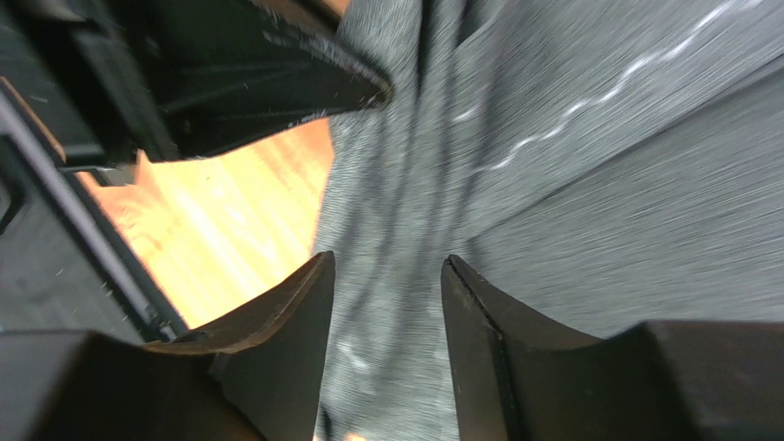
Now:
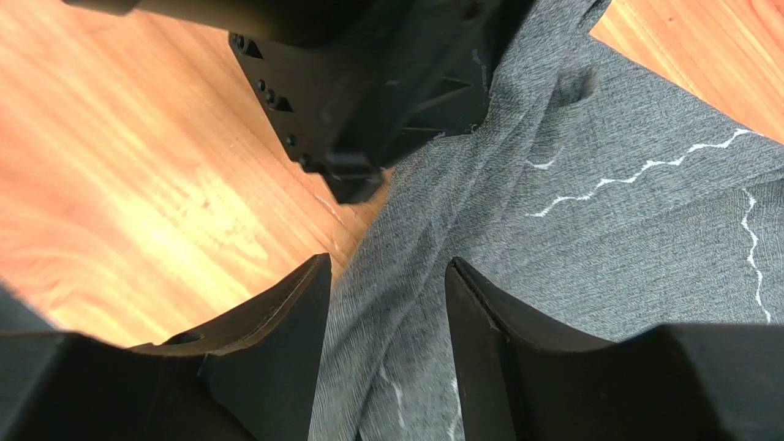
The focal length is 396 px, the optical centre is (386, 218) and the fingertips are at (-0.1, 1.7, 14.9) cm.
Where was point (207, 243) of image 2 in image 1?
[209, 207]
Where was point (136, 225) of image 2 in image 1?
[169, 188]
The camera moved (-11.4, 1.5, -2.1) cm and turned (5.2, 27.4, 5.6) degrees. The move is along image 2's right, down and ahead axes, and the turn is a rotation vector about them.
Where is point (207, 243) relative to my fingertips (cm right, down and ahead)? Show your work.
In image 1: (209, 207)
Lens distortion: small
Corrected for the turn = (209, 207) rotated by (-5.2, -27.4, -5.6) degrees = (-111, 285)
Parallax in x = -111 - 207 = -318 px
Pixels from centre = -111 - 386 = -497 px
Depth = (focal length * move right - pixels from centre * move ahead) / parallax = (396 * (-11.4) - (-497) * (-2.1)) / (-318) = (-4514.4 - 1043.7) / (-318) = -5558.1 / (-318) = 17.5 cm
Right of the camera = (x - centre x) * depth / focal length = (207 - 386) * 17.5 / 396 = -7.9 cm
Down from the camera = (y - centre y) * depth / focal length = (243 - 218) * 17.5 / 396 = 1.1 cm
Offset = (right, down, depth) - fingertips = (-7.9, 1.1, 17.5) - (-0.1, 1.7, 14.9) = (-7.8, -0.6, 2.6) cm
Would the fingertips close on that exact spot? no
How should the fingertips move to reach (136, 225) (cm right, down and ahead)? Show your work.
In image 1: (169, 188)
Lens distortion: small
Corrected for the turn = (169, 188) rotated by (-5.2, -27.4, -5.6) degrees = (-205, 265)
Parallax in x = -205 - 136 = -341 px
Pixels from centre = -205 - 386 = -591 px
Depth = (focal length * move right - pixels from centre * move ahead) / parallax = (396 * (-11.4) - (-591) * (-2.1)) / (-341) = (-4514.4 - 1241.1) / (-341) = -5755.5 / (-341) = 16.9 cm
Right of the camera = (x - centre x) * depth / focal length = (136 - 386) * 16.9 / 396 = -10.7 cm
Down from the camera = (y - centre y) * depth / focal length = (225 - 218) * 16.9 / 396 = 0.3 cm
Offset = (right, down, depth) - fingertips = (-10.7, 0.3, 16.9) - (-0.1, 1.7, 14.9) = (-10.6, -1.4, 2.0) cm
Would the fingertips close on that exact spot? no
